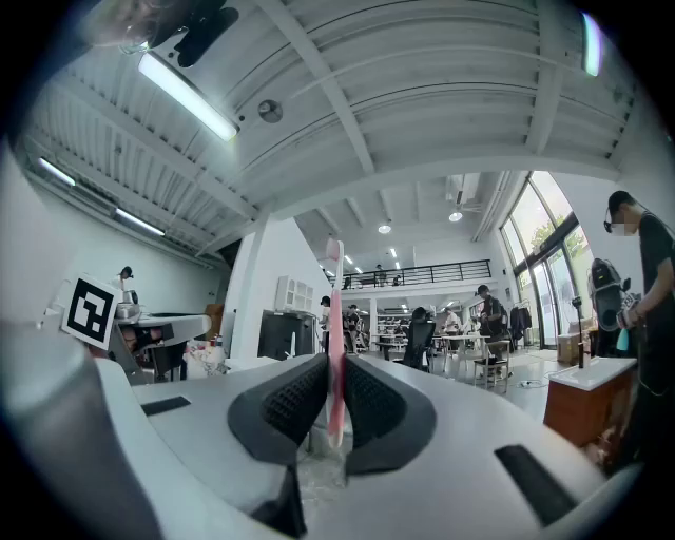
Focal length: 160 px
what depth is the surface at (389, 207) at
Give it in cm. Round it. Around 646 centimeters.
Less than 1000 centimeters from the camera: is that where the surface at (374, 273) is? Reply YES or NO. YES
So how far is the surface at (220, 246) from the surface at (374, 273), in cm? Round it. It comes to 625 centimeters.
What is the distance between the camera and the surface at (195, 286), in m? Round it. Roughly 3.64 meters from the viewpoint.
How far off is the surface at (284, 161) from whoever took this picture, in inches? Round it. 61 inches or so.
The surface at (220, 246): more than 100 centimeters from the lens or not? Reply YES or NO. YES
